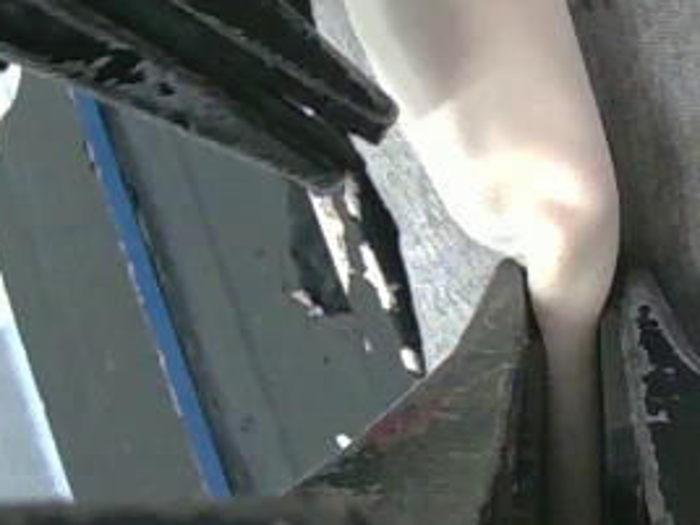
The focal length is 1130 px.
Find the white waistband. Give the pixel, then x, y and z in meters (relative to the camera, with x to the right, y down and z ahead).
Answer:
(489, 53), at (0.016, -0.024, 0.127)

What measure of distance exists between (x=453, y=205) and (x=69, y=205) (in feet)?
0.445

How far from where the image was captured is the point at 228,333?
225 millimetres

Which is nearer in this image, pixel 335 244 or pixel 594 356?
pixel 594 356

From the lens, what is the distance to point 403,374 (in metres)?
0.190

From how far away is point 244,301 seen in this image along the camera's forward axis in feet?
0.719

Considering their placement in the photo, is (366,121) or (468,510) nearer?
(468,510)

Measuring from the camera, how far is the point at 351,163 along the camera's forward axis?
0.114 metres

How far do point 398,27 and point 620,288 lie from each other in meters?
0.039

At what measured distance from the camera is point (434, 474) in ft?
0.272

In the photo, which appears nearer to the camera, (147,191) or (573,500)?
(573,500)

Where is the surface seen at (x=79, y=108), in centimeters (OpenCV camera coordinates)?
(-5.2, -3.1, 23.9)

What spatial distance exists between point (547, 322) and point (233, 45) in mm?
45

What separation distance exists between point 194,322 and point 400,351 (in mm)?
57

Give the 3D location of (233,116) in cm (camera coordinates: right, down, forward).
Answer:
(-1.0, -1.3, 10.4)

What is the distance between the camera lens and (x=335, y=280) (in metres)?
0.199

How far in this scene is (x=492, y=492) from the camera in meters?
0.079

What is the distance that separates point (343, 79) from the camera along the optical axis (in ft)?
0.355
